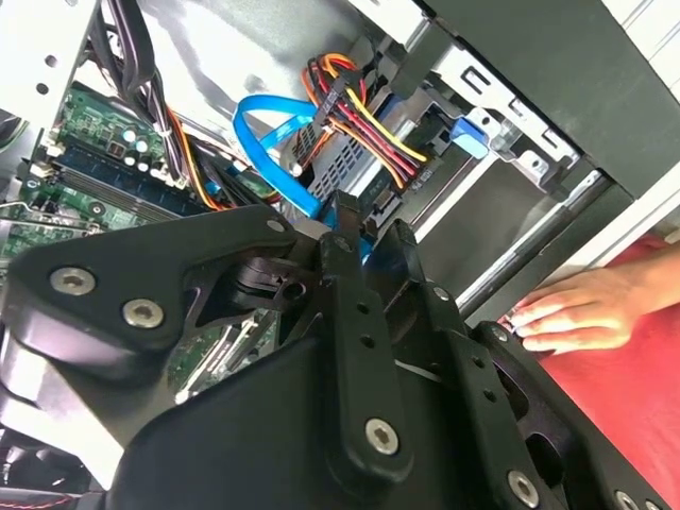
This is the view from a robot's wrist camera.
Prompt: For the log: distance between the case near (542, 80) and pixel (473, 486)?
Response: approximately 14.0 centimetres

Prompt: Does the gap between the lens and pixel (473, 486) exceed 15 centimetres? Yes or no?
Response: no

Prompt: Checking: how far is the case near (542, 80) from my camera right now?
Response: approximately 15.1 centimetres

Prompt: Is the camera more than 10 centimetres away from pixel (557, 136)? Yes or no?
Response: yes

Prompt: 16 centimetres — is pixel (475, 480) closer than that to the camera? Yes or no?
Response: yes

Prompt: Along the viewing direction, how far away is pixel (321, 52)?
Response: approximately 29.7 centimetres

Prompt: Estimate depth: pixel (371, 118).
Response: approximately 16.9 centimetres

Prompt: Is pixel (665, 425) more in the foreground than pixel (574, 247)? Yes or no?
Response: no

